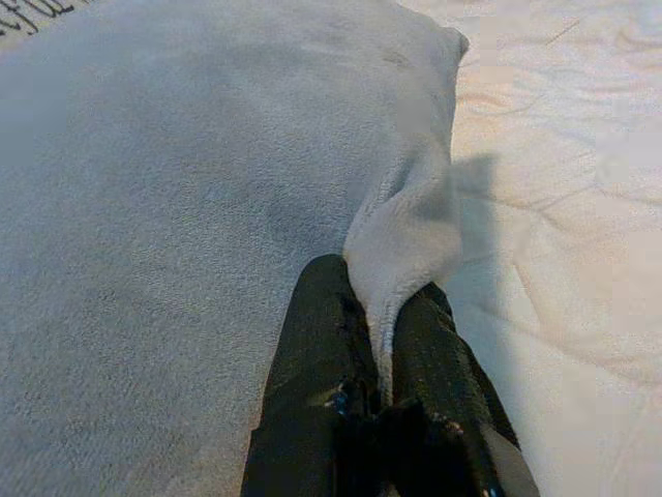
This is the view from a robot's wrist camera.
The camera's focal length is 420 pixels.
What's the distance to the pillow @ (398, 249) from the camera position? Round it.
8 cm
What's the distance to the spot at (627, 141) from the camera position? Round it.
29 cm
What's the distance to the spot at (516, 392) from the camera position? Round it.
21 cm
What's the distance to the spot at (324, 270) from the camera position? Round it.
8 cm
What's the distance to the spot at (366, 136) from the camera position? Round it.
12 cm
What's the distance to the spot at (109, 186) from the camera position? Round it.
11 cm
